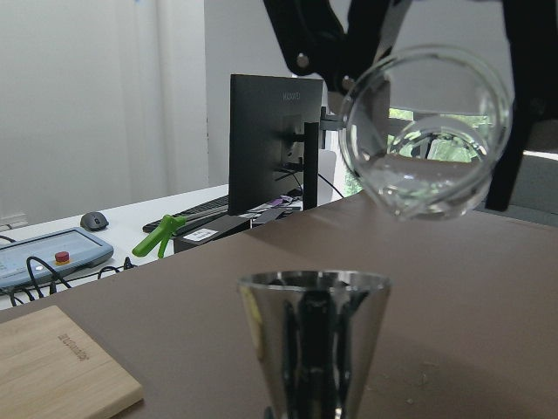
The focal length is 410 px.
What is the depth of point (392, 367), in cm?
49.3
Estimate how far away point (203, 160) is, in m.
2.44
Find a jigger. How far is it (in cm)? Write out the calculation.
Position in the image: (315, 341)
Endpoints: (254, 344), (376, 344)
Apparent size = 376 - 254 = 122 px
Real size ~ 4.4 cm
Depth = focal length * real size / apparent size = 410 * 4.4 / 122 = 14.8 cm
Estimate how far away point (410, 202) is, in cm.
12.5
